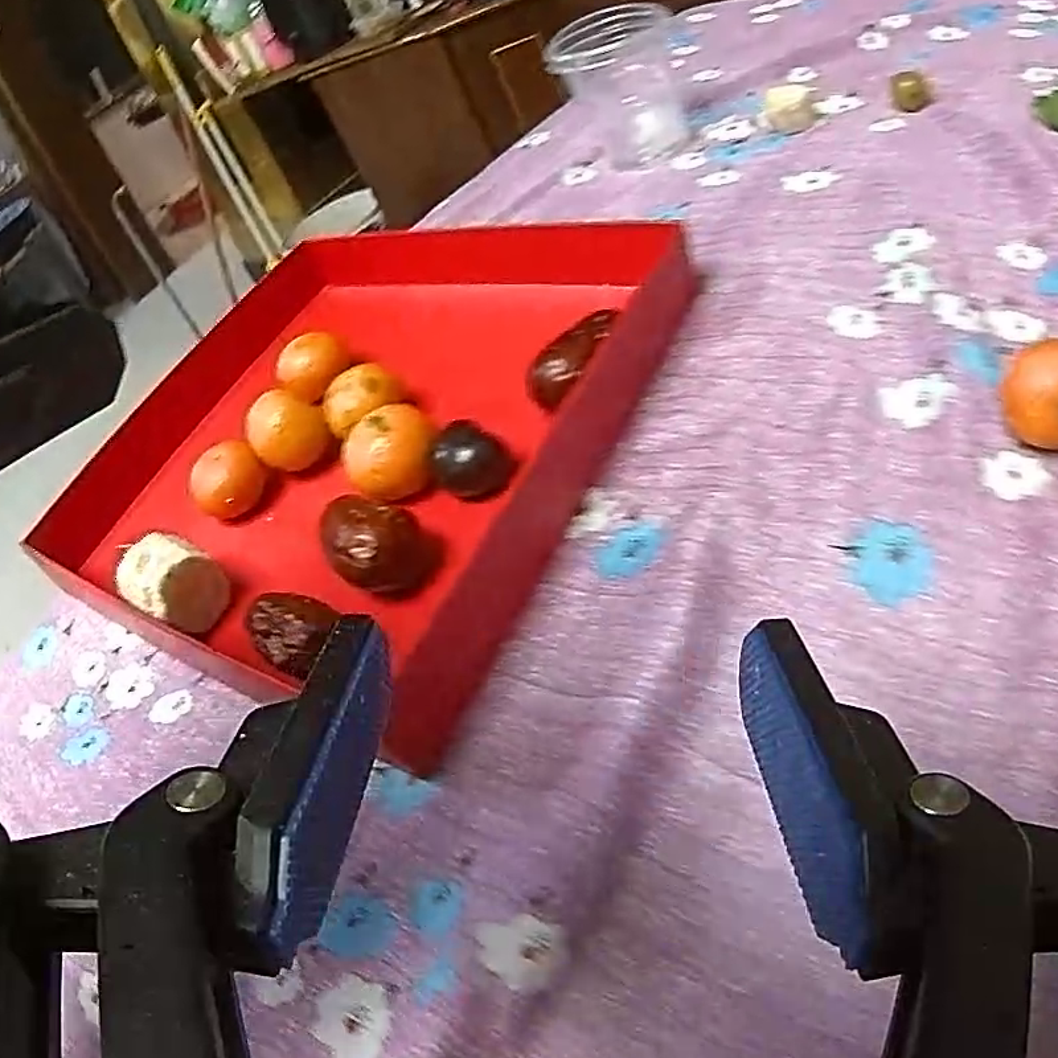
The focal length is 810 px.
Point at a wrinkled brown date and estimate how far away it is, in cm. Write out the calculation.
Pixel: (554, 372)
Endpoints: (534, 400), (601, 311)
Size in pixels = sqrt((601 - 534)^2 + (400 - 311)^2) = 111 px
Actual size ≈ 4.3 cm
Distance = focal length * actual size / size in pixels = 810 * 4.3 / 111 = 31.4 cm
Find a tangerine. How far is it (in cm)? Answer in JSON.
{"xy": [1053, 389], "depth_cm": 20.0}
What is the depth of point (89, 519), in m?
0.34
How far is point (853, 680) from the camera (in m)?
0.19
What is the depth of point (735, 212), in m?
0.39
